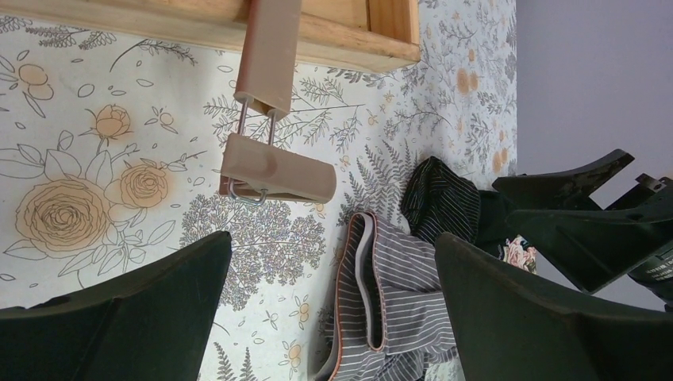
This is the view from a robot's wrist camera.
camera distance: the point at (x=201, y=233) less than the point at (x=260, y=322)?
1: No
2: Yes

2: Yes

The point at (x=236, y=228) is how far from the camera?
1: 42.8 cm
2: 25.1 cm
3: 73.0 cm
4: 14.7 cm

2: 25.1 cm

How far would I have to move to get from the point at (x=174, y=336) to the point at (x=116, y=356) in a straight line?
1: 1.5 cm
2: 2.6 cm
3: 0.9 cm
4: 4.6 cm

2: 2.6 cm

depth from camera for the point at (x=348, y=48)
1: 79.4 cm
2: 26.0 cm
3: 138.8 cm
4: 45.4 cm

2: 26.0 cm

What's the camera's distance to the point at (x=116, y=356)?
1: 7.3 cm
2: 10.2 cm

1: 7.3 cm

camera to the point at (x=536, y=102) distance pls
1: 706.9 cm
2: 71.4 cm
3: 153.3 cm
4: 329.2 cm

2: 71.4 cm

What depth would a depth sensor at the camera report for the point at (x=174, y=336)?
1: 9.8 cm
2: 6.7 cm
3: 4.5 cm

1: 9.8 cm

